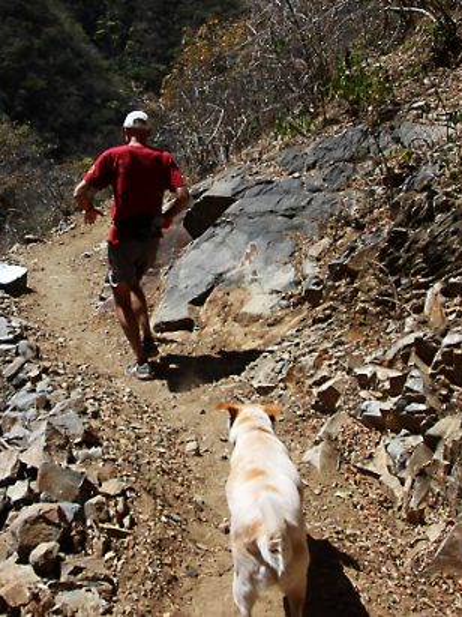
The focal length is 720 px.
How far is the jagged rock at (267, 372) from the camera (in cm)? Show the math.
Endpoints: (284, 356), (256, 393)
True span ≈ 33.1 cm
Span in the image = √((284 - 256)² + (393 - 356)²) = 46 px
Distance from the camera = focal length × true span / span in the image = 720 × 33.1 / 46 = 518.1 cm
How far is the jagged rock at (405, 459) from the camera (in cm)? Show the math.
Endpoints: (384, 451), (433, 452)
True span ≈ 25.7 cm
Span in the image = √((433 - 384)² + (452 - 451)²) = 49 px
Distance from the camera = focal length × true span / span in the image = 720 × 25.7 / 49 = 377.6 cm
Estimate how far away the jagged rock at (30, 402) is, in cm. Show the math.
Endpoints: (8, 401), (48, 401)
True span ≈ 29.3 cm
Span in the image = 48 - 8 = 40 px
Distance from the camera = focal length × true span / span in the image = 720 × 29.3 / 40 = 527.4 cm
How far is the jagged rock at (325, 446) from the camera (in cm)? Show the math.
Endpoints: (348, 418), (313, 470)
True span ≈ 36.4 cm
Span in the image = √((348 - 313)² + (470 - 418)²) = 63 px
Distance from the camera = focal length × true span / span in the image = 720 × 36.4 / 63 = 416.0 cm
